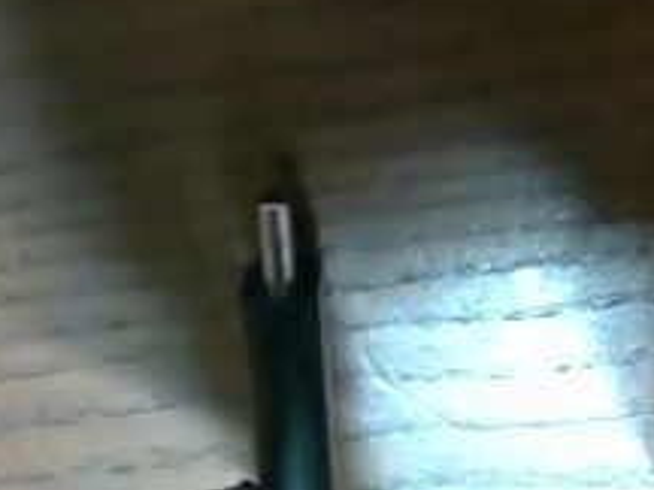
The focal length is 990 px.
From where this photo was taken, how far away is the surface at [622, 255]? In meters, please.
Approximately 0.08 meters.
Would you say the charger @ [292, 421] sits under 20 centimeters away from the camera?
Yes.
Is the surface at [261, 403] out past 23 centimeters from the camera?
No.
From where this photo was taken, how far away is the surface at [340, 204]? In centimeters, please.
Approximately 8 centimeters.
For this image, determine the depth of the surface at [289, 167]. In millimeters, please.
Approximately 83 millimeters.
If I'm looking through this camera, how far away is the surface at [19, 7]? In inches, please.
Approximately 3 inches.
